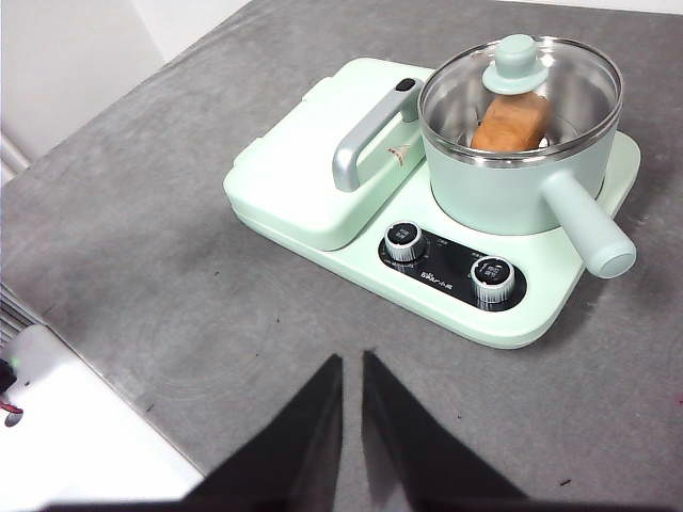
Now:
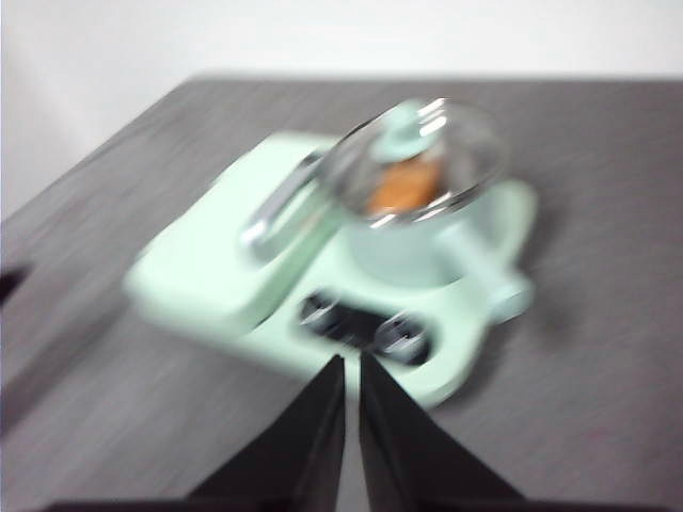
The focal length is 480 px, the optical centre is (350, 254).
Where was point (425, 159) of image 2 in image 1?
[532, 98]
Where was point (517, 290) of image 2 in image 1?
[623, 249]
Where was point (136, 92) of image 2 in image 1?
out of view
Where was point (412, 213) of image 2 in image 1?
[514, 156]
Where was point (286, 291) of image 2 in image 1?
[368, 221]
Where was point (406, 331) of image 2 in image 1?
[490, 275]
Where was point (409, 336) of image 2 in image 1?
[493, 281]
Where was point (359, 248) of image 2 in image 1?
[451, 185]
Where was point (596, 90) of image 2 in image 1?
out of view
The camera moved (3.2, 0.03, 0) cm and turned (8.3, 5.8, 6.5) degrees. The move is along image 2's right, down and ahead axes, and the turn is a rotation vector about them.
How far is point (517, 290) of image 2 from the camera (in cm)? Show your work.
In image 1: (623, 249)
Lens distortion: small
With the camera's turn undone = (623, 249) rotated by (-8.3, -5.8, -6.5) degrees = (565, 290)
Disparity in x = 565 − 517 = 48 px
Pixels from centre = 565 − 350 = 215 px
Depth = (focal length × move right − pixels from centre × move ahead) ÷ disparity = (480 × 3.2 − 215 × 0) ÷ 48 = (1536 − 0) ÷ 48 = 1536 ÷ 48 = 32.0 cm
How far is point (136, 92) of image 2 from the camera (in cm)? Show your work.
In image 1: out of view, so can't triangulate
Estimated depth ≈ 122.5 cm
